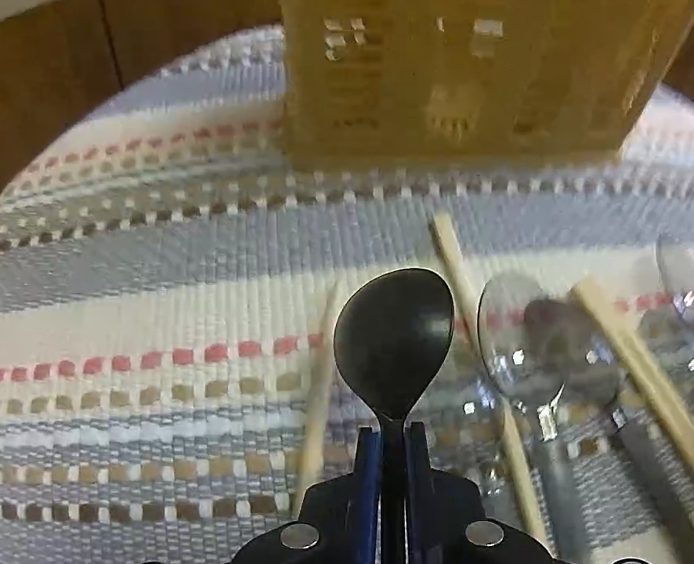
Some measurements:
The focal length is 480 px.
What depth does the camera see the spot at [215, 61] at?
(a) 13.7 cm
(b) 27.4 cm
b
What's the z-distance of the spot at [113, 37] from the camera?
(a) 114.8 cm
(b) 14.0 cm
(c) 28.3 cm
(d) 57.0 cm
c
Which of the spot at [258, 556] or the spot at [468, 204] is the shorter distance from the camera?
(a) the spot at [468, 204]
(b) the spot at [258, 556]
b
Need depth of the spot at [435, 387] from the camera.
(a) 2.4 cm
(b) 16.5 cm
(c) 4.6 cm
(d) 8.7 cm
b
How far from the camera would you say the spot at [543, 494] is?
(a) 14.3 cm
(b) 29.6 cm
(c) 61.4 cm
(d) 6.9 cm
a
